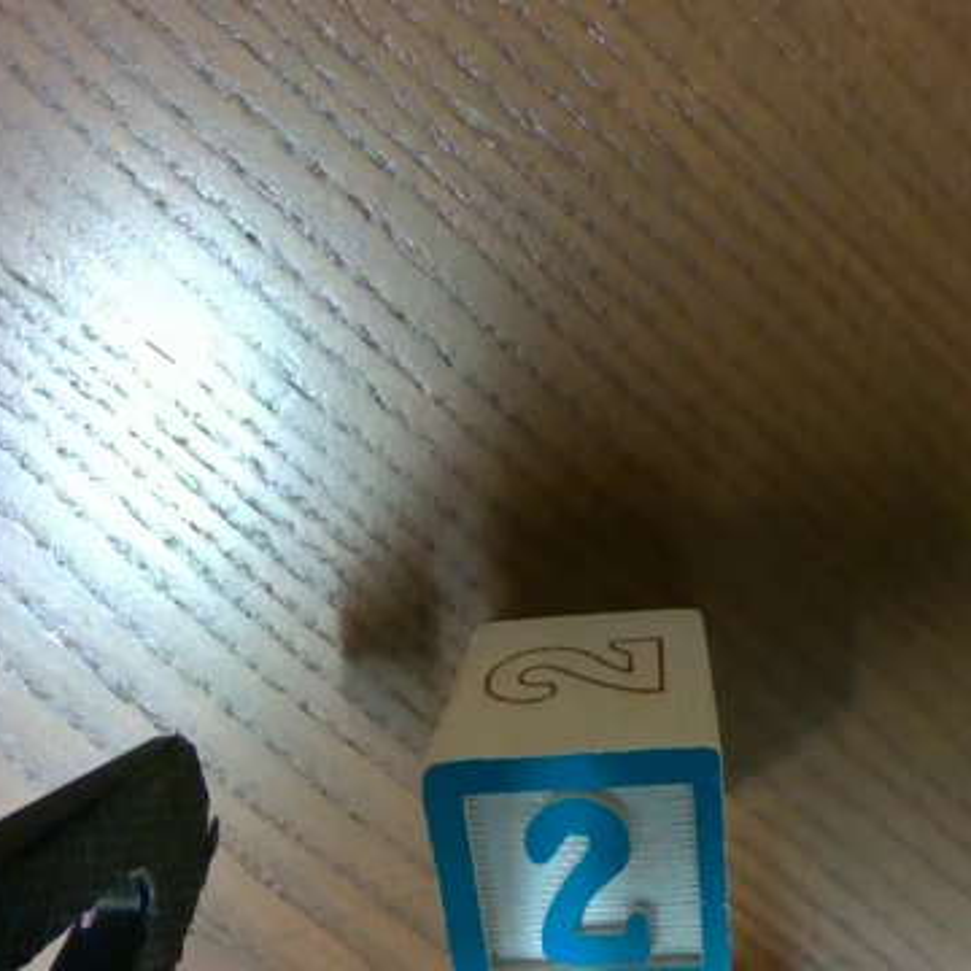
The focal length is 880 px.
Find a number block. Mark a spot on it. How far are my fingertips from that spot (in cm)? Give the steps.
Where the fingertips would meet: at (618, 803), depth ≈ 9.5 cm
Number block: at (570, 767), depth ≈ 8.4 cm
Forward = object depth - fingertip depth = 8.4 - 9.5 = -1.1 cm
Right of the fingertips ≈ -0.5 cm
Down from the fingertips ≈ -0.7 cm
Straight-line distance = √(forward² + right² + down²) = √((-1.1)² + (-0.5)² + (-0.7)²) = 1.4 cm
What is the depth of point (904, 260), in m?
0.099
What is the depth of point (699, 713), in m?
0.088
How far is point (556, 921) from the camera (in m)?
0.089
